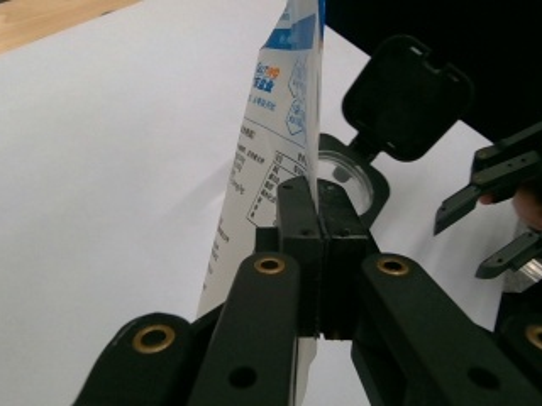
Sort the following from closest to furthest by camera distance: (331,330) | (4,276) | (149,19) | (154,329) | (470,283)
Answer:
(154,329) < (331,330) < (4,276) < (470,283) < (149,19)

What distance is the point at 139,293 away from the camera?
0.841 feet

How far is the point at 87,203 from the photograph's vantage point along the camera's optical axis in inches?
10.94

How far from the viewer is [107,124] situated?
1.053 ft

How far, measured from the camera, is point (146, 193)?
0.30m

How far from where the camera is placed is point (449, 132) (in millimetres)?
483

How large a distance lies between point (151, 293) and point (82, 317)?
45 mm

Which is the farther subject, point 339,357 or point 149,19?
point 149,19

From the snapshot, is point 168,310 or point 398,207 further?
point 398,207

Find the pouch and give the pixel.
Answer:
[276,127]

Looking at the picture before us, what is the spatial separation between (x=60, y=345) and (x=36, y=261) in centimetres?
6.0

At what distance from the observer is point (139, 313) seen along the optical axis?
25.0 centimetres

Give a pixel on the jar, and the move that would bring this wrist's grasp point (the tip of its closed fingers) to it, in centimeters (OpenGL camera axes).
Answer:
[348,173], offset (4.9, 2.5, -17.1)

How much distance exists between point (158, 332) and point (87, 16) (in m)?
0.46

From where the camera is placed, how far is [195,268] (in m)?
0.28

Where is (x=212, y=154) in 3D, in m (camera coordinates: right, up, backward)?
(-0.054, 0.045, -0.340)

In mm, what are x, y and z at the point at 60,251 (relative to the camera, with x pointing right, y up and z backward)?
(-147, -34, -254)

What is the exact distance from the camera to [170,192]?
1.003 ft

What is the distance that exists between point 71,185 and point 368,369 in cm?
27.4
